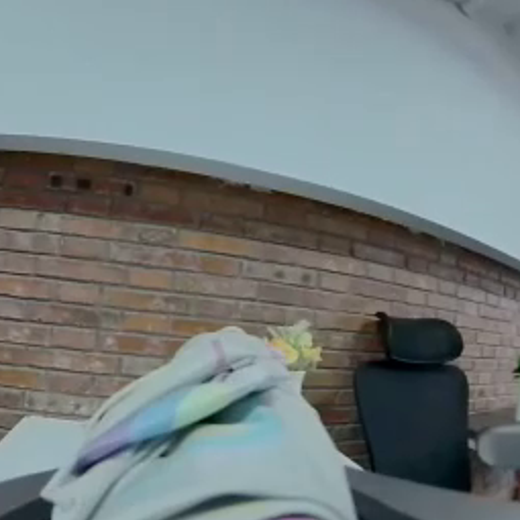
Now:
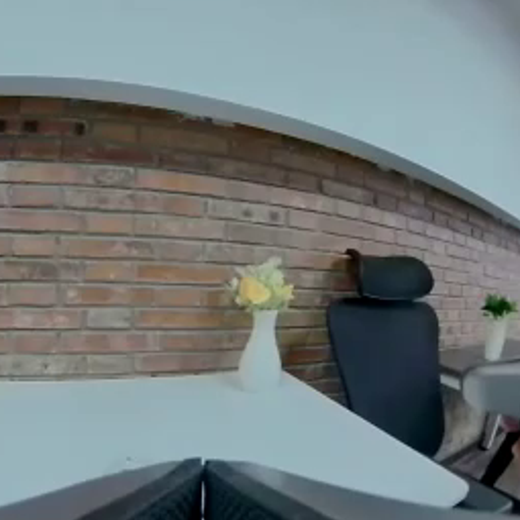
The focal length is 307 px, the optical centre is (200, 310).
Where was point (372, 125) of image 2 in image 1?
[402, 191]
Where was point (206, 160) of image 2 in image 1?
[243, 223]
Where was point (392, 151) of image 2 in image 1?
[422, 216]
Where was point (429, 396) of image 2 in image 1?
[455, 461]
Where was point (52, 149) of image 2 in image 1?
[101, 207]
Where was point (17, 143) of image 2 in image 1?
[70, 198]
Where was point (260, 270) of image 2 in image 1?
[289, 331]
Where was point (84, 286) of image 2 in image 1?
[122, 335]
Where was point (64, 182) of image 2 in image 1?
[110, 238]
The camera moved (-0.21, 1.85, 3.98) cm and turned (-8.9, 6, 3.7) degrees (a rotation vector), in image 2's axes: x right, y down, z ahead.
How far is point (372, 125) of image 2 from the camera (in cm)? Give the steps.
In image 1: (402, 191)
Lens distortion: too large to triangulate
Estimated depth ≈ 75.8 cm
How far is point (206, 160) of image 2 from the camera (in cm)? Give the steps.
In image 1: (243, 223)
Lens distortion: too large to triangulate
Estimated depth ≈ 77.2 cm
